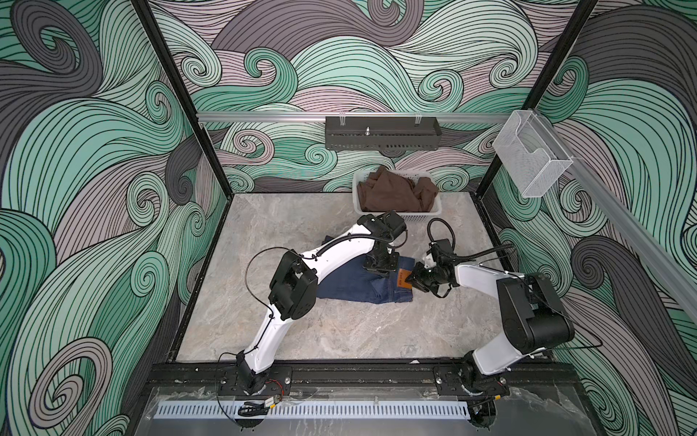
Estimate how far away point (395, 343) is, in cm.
82.0
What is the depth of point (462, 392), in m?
0.726
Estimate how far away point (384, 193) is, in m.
1.132
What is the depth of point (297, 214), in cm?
117.5
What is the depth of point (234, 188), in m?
1.278
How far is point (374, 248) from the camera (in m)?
0.659
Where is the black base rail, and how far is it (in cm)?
(294, 379), 75.5 cm
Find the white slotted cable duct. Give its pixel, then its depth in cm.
(435, 410), 71.1 cm
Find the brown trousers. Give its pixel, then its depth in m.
(384, 190), 1.135 m
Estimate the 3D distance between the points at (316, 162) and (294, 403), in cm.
87.1
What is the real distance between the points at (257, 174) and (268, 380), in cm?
82.4
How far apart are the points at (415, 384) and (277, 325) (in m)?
0.465
